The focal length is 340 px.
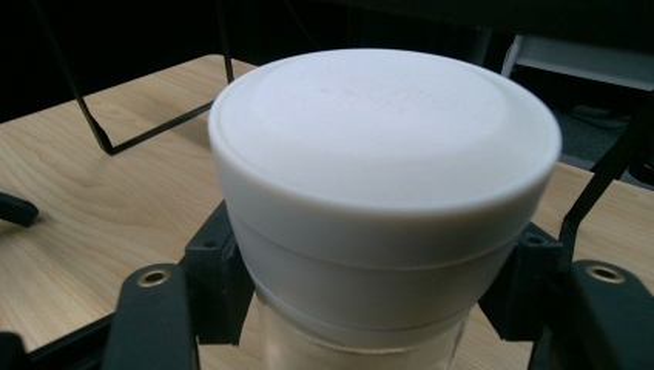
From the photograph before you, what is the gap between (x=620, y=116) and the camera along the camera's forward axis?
5.248 feet

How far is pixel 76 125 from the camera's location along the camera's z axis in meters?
0.38

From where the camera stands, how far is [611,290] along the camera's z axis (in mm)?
60

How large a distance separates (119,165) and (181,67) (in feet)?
0.88

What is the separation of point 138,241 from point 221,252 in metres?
0.22

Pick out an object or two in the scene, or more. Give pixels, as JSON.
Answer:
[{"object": "clear white-lidded jar", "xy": [383, 201]}]

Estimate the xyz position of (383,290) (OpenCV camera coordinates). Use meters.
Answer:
(0.009, 0.017, 0.055)

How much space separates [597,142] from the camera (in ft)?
4.68

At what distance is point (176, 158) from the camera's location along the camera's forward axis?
339mm

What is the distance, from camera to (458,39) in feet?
6.09

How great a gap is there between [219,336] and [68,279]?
0.22m

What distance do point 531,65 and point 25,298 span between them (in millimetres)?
1876

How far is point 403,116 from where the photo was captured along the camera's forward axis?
0.06m

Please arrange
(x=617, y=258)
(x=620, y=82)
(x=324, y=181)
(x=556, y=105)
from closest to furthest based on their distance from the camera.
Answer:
(x=324, y=181) < (x=617, y=258) < (x=620, y=82) < (x=556, y=105)

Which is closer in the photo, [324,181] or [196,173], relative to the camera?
[324,181]

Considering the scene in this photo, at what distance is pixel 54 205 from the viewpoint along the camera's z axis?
0.28 metres

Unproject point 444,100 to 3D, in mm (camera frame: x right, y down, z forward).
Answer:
(23, -16, 65)
